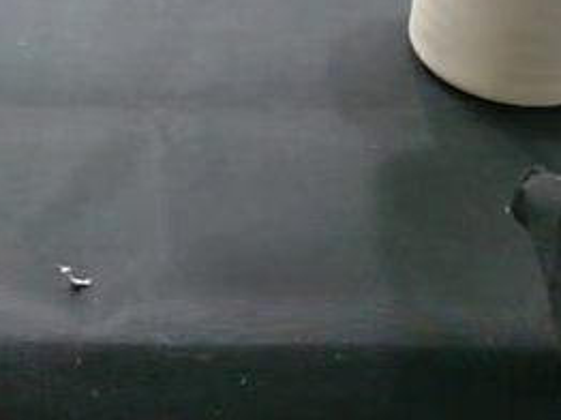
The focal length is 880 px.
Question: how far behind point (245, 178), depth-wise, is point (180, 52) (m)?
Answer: 0.034

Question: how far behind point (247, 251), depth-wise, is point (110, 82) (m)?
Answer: 0.039

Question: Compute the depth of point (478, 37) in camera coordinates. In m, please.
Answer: 0.217

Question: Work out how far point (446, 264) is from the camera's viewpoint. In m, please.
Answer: 0.189

